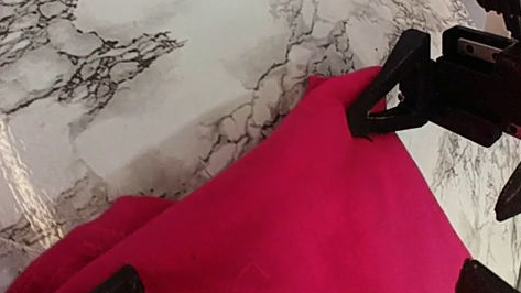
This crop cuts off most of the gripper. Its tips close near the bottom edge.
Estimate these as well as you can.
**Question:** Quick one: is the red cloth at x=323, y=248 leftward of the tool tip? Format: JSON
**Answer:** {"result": false}

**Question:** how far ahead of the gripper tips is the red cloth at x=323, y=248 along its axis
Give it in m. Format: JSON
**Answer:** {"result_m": 0.055}

